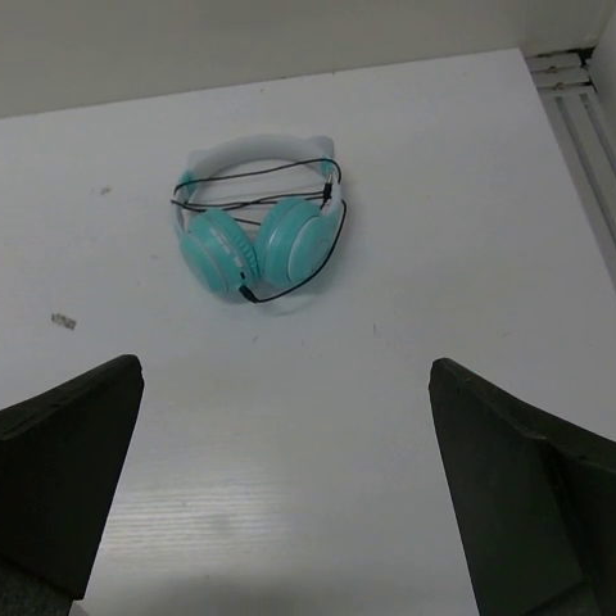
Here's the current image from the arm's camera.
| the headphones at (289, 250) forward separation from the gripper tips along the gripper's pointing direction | 25 centimeters |
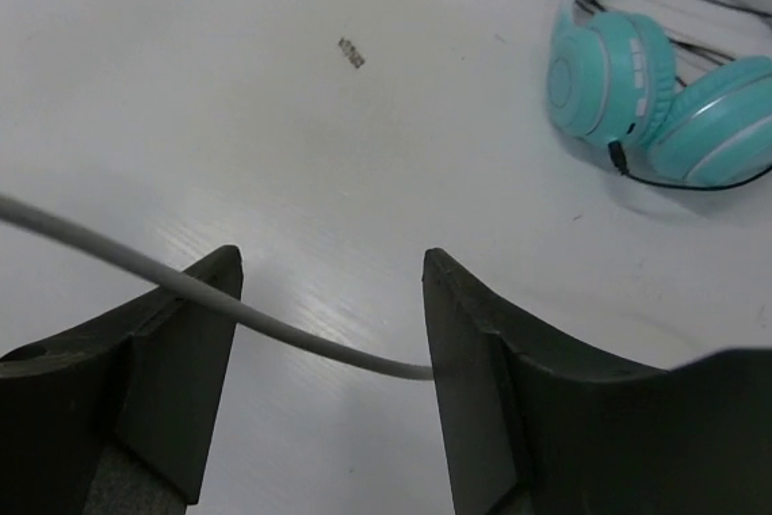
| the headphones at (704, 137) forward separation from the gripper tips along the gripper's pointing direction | 13 centimeters |
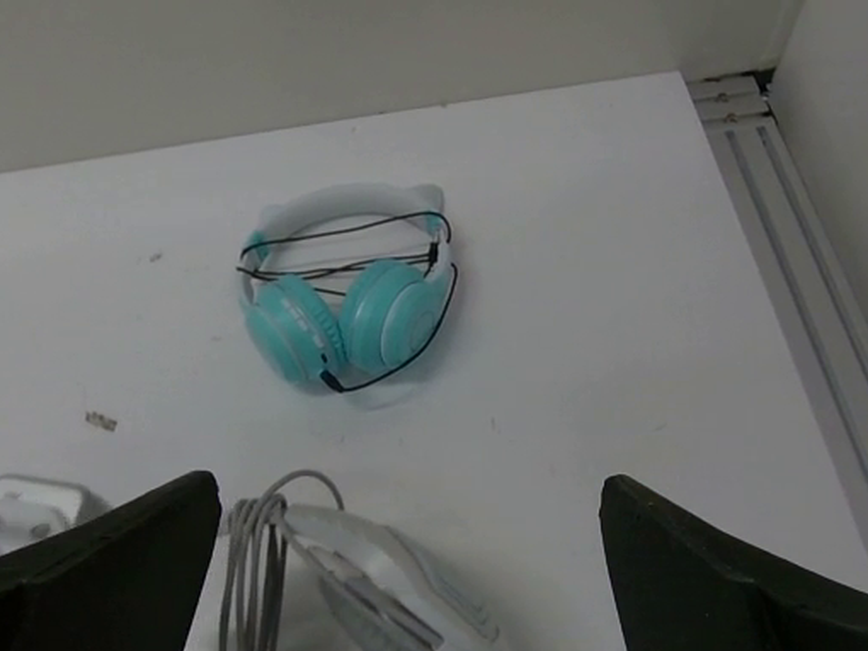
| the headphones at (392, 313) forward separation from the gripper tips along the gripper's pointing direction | 28 centimeters |
